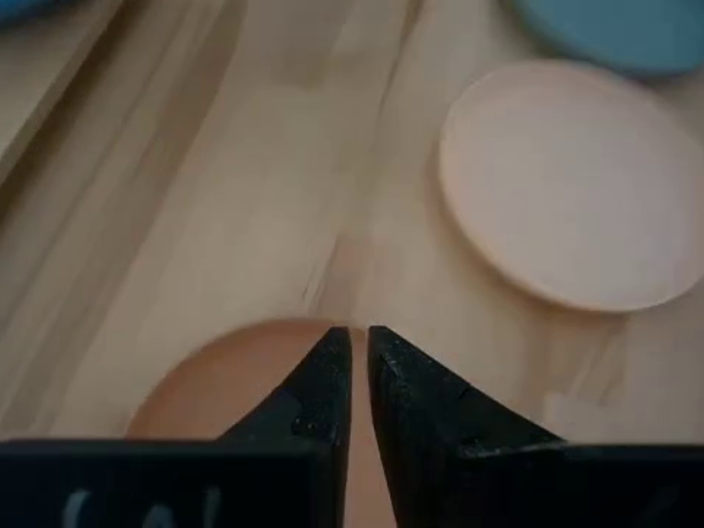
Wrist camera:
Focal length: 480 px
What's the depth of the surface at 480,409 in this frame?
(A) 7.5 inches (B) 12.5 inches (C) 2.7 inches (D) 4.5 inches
(C) 2.7 inches
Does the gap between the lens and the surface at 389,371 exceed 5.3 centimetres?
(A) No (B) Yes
(B) Yes
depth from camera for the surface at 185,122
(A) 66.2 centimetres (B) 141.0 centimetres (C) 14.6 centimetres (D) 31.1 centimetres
(D) 31.1 centimetres
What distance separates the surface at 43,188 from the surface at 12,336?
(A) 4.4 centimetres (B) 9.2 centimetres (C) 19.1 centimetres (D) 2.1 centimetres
(B) 9.2 centimetres
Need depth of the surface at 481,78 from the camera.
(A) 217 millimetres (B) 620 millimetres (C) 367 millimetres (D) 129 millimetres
(C) 367 millimetres
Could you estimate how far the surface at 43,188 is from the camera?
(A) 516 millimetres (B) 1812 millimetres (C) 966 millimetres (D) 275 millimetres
(D) 275 millimetres
